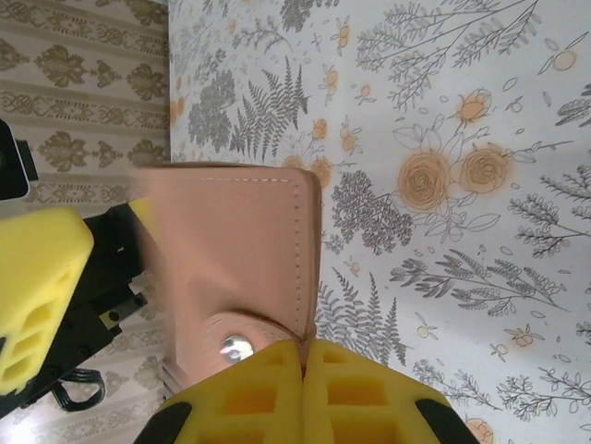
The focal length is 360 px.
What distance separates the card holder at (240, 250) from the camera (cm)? 10.2 centimeters
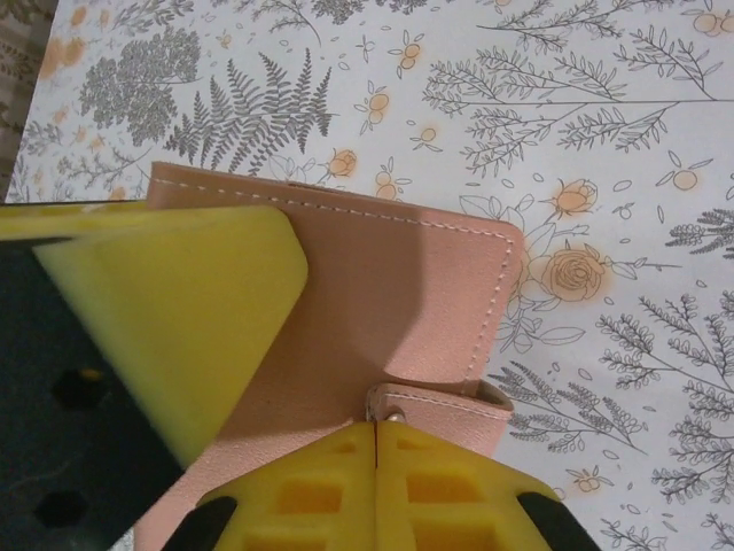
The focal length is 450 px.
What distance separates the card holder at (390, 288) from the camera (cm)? 9.3 centimeters
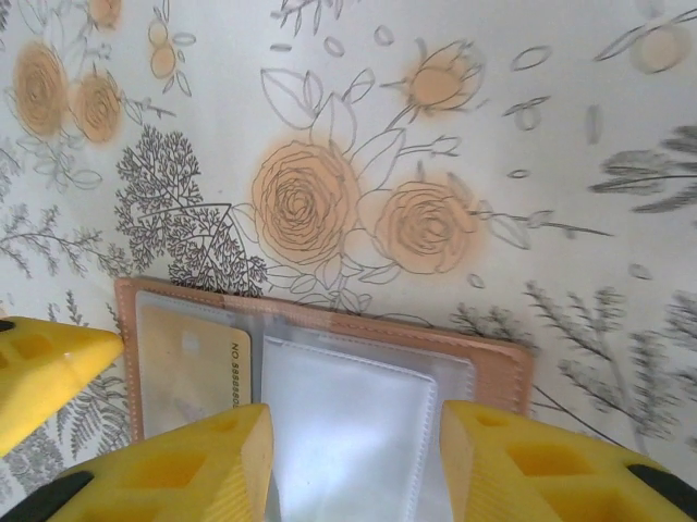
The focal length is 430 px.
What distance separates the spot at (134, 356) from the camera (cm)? 18.2 centimeters
